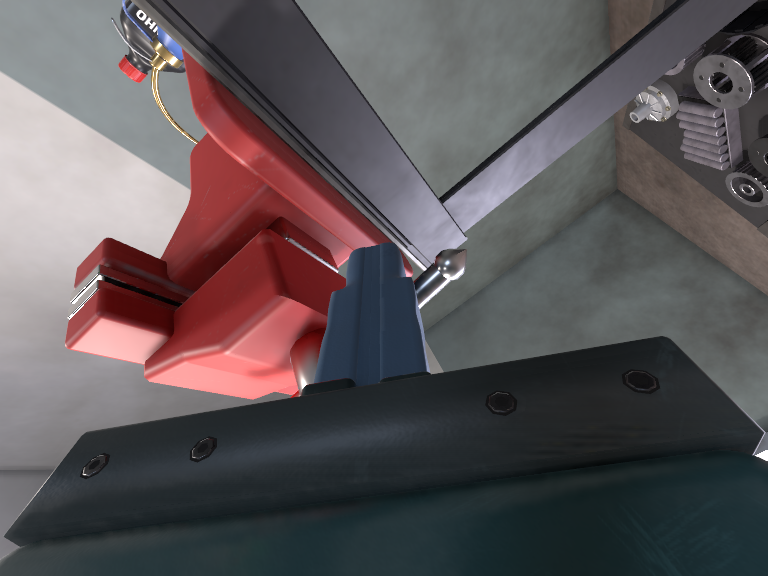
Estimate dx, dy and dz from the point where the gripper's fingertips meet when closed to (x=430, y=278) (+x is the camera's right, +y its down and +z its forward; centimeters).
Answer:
(2.0, 0.5, -0.9)

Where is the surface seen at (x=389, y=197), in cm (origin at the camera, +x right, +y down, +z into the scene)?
(0.4, -5.8, 23.7)

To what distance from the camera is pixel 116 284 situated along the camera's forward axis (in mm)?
181

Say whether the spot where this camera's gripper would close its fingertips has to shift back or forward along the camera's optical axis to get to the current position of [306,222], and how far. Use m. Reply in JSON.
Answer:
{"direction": "forward", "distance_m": 0.058}

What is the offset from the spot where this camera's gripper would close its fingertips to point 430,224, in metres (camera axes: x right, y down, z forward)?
(0.036, -0.038, 0.118)

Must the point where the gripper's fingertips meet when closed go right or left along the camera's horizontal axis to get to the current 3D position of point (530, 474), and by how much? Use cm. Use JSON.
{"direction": "right", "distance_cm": 2.2}

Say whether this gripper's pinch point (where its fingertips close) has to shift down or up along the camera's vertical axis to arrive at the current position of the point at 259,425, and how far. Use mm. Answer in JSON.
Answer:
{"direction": "down", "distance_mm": 33}

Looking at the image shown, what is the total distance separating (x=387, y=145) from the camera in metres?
0.210

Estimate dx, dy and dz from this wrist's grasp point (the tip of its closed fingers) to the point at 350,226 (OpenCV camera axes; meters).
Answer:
(-0.016, -0.025, 0.049)

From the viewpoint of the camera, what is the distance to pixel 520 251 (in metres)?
1.915

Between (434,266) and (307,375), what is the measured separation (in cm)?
7.1

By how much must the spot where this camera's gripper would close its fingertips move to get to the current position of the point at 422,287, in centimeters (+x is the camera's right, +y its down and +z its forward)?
(1.7, 0.9, -0.8)

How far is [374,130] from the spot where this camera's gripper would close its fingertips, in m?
0.090

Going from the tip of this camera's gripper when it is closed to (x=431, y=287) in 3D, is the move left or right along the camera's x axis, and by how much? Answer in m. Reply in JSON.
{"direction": "right", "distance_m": 0.021}

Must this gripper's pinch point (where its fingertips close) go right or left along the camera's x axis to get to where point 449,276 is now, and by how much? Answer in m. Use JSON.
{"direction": "right", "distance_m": 0.027}

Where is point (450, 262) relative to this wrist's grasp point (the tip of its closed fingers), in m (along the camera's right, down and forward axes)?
(0.027, -0.001, -0.014)

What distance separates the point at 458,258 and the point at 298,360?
8.3cm

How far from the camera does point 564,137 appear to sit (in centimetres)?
26.7

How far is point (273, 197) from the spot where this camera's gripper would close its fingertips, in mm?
77
